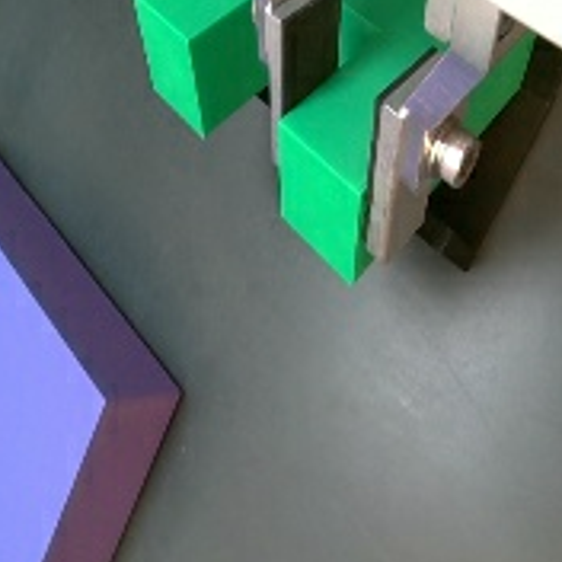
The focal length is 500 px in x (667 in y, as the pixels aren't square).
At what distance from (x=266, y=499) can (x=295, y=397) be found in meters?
0.04

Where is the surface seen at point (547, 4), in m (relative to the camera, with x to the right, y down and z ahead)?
(0.036, -0.028, 0.066)

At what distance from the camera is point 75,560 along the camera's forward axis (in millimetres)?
254

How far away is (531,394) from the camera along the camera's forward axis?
0.608 feet

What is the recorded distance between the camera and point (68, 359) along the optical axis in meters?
0.23

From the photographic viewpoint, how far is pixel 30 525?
0.788 feet

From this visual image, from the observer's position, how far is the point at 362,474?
21.7 centimetres

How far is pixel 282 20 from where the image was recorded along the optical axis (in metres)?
0.14

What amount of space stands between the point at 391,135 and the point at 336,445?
134mm

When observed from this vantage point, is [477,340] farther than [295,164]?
Yes

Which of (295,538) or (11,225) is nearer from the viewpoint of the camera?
(295,538)

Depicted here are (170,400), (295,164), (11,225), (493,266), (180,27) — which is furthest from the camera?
(11,225)

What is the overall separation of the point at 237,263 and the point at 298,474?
84 millimetres

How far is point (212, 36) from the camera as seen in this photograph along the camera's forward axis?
177mm

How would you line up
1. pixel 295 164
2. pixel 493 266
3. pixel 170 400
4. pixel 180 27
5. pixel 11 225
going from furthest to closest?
1. pixel 11 225
2. pixel 170 400
3. pixel 493 266
4. pixel 180 27
5. pixel 295 164

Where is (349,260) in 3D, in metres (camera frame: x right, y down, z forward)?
(0.021, -0.005, 0.150)

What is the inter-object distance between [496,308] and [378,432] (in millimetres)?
64

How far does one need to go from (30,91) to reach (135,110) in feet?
0.34

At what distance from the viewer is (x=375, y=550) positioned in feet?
0.69

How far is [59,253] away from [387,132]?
0.785 ft

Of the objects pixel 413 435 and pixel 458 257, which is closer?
pixel 458 257

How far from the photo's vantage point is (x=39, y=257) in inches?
11.16

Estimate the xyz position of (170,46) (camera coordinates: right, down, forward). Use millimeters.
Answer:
(-39, -62, 180)
